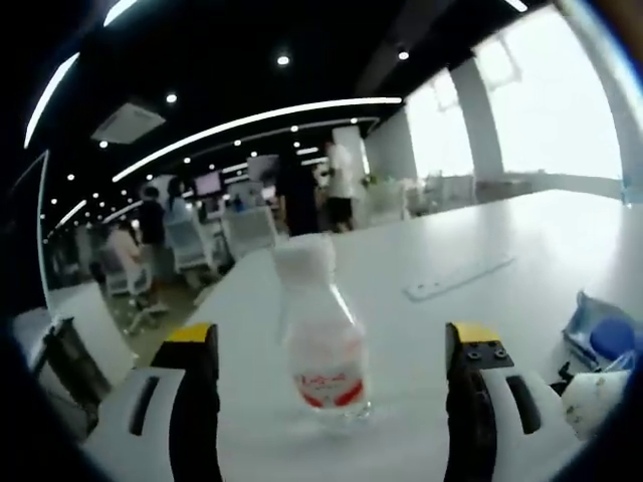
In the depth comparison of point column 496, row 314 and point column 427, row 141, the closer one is point column 496, row 314.
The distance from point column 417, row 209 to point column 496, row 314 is 277 cm.
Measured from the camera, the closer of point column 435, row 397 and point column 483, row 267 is point column 435, row 397.
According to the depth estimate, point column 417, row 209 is 277 cm from the camera.
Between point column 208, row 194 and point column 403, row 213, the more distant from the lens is point column 208, row 194.
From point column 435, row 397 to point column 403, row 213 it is 209 cm.
